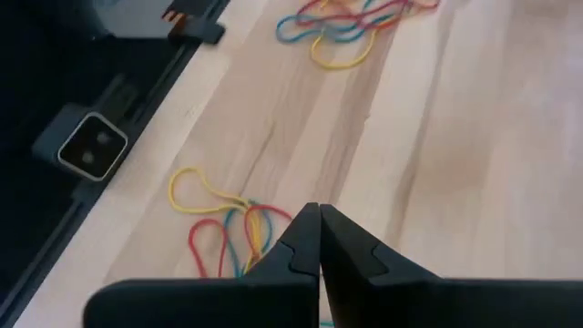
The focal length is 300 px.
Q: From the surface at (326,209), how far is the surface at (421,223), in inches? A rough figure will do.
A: 5 inches
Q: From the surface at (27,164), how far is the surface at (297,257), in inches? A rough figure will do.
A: 12 inches
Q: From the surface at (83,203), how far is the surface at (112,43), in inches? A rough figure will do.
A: 7 inches
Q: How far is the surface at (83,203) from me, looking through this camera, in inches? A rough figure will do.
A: 9 inches
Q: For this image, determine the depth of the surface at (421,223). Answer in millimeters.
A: 203 millimeters
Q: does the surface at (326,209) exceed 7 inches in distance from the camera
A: Nope
